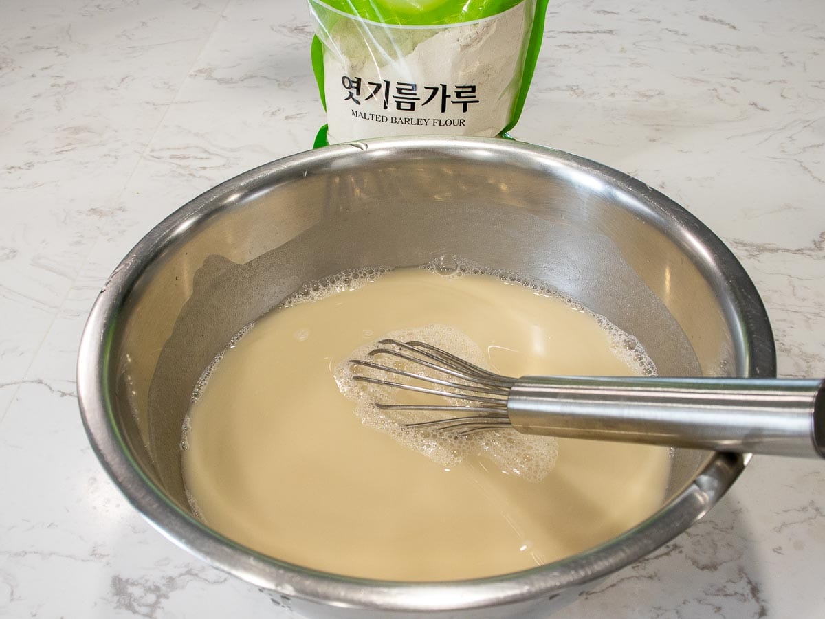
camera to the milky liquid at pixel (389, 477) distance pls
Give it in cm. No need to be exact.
52 cm
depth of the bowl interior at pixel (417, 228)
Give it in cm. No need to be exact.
61 cm
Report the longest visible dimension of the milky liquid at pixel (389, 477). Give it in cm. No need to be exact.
21 cm
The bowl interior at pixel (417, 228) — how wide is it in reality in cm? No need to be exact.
28 cm
